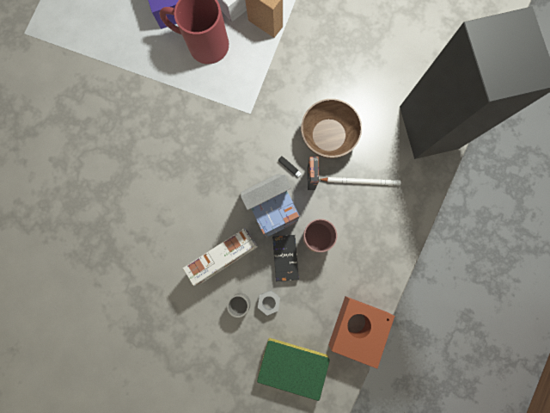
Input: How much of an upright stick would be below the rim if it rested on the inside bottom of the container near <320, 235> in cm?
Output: 5.2 cm
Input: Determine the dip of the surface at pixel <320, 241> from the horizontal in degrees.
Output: 0 degrees
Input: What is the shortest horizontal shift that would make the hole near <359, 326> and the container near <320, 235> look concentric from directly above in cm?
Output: 14.1 cm
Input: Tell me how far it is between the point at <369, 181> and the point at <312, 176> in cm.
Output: 11.5 cm
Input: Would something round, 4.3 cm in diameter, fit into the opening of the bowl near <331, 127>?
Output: yes
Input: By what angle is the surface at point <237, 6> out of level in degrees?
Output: 90 degrees
